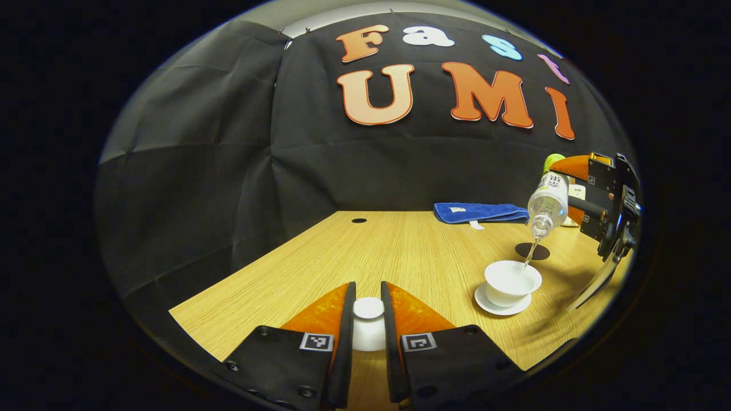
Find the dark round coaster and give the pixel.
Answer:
(541,252)

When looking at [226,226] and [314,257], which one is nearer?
[314,257]

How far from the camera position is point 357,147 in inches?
26.44

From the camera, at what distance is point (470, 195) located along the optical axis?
0.63 m

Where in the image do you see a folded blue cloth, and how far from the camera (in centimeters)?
(480,212), 55.2 centimeters

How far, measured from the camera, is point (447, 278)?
279mm

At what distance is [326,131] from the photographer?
66.5 centimetres

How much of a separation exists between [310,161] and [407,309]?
0.71 metres

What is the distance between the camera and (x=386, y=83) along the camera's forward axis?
55.6 centimetres

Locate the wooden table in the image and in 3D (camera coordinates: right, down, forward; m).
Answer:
[400,251], at (0.079, 0.112, 0.408)

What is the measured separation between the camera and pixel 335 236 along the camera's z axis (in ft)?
1.69

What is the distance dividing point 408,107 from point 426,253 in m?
0.58

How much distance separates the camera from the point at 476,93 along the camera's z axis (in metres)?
0.47

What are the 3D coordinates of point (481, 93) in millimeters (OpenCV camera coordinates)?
(444, -505, 462)

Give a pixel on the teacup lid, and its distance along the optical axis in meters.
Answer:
(368, 326), 0.087 meters

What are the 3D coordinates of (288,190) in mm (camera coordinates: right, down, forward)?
(-329, -87, 721)

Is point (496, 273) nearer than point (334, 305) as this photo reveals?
No

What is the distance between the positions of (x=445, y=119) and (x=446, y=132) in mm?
62

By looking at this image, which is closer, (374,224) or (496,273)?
(496,273)

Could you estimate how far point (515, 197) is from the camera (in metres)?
0.56

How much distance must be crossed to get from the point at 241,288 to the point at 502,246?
573mm
